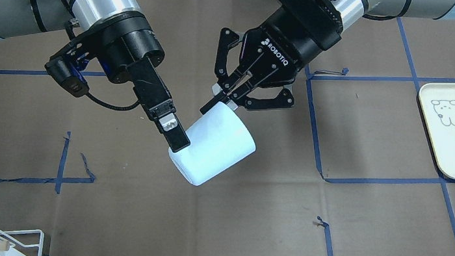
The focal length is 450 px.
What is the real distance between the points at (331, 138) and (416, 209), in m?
0.206
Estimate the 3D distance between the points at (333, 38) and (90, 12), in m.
0.278
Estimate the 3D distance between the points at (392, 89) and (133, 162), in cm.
56.6
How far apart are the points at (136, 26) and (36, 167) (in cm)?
46.1
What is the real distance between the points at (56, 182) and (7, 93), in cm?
24.0
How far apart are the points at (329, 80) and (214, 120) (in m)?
0.521
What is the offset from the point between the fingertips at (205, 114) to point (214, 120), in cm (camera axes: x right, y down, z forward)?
1.3, 0.7, -2.8
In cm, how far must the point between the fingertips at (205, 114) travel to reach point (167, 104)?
8.9
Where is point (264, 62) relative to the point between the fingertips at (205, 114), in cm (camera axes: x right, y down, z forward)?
7.2, -6.3, -0.9
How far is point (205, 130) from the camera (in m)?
0.522
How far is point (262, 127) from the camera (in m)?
0.916
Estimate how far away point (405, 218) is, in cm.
83.5
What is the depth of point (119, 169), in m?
0.861
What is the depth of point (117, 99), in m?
0.936
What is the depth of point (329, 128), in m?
0.927
